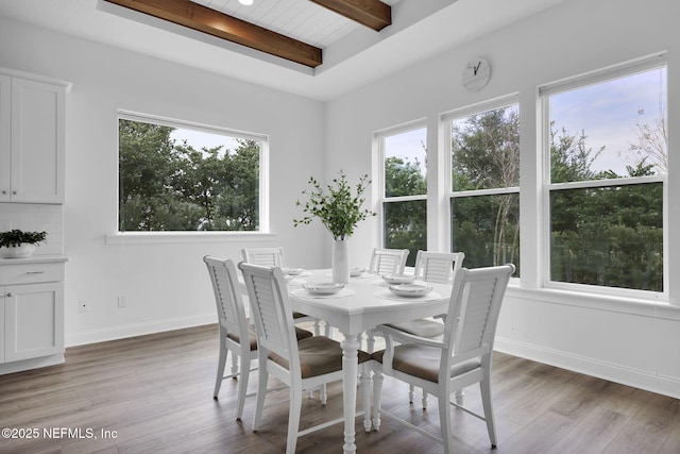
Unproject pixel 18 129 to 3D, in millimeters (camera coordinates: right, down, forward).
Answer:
(-2566, -780, 3242)

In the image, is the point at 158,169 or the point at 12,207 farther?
the point at 158,169

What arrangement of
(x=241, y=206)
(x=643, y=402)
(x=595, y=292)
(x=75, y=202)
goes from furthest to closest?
(x=241, y=206) → (x=75, y=202) → (x=595, y=292) → (x=643, y=402)

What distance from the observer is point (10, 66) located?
351 cm

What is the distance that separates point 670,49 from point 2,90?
4874mm

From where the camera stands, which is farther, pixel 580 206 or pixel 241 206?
pixel 241 206

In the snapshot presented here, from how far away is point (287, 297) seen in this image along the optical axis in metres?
1.92

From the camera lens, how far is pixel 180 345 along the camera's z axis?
12.5 feet

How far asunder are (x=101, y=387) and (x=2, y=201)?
1.68 meters

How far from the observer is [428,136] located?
429 cm

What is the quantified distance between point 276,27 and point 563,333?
3806 millimetres

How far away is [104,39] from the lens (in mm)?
3840

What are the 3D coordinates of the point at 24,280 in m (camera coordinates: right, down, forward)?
(-2.41, 0.41, 3.11)

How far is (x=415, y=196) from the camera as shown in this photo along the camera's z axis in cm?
457

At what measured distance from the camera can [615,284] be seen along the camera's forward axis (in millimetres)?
3039

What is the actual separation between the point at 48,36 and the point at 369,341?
3.86m

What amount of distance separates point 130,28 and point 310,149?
8.36 feet

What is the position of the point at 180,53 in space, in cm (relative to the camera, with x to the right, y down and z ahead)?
(-162, -175, 411)

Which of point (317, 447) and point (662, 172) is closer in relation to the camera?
point (317, 447)

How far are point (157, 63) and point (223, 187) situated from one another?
4.82 feet

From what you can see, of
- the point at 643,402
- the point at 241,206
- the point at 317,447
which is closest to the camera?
the point at 317,447

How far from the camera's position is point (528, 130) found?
11.3ft

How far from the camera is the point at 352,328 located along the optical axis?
6.23ft
